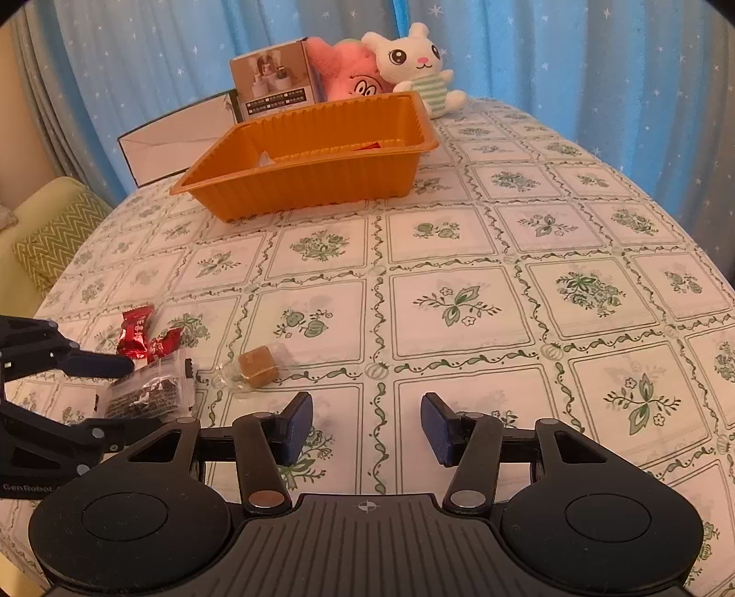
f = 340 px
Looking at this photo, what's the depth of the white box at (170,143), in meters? About 0.518m.
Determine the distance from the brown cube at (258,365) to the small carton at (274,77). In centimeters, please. Roughly 52.5cm in a straight line.
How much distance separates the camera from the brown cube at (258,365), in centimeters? About 19.4cm.
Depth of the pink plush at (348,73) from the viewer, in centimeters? Looks like 48.1cm.
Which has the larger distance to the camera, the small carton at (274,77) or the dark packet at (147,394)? The small carton is farther.
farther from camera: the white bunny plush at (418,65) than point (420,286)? Yes.
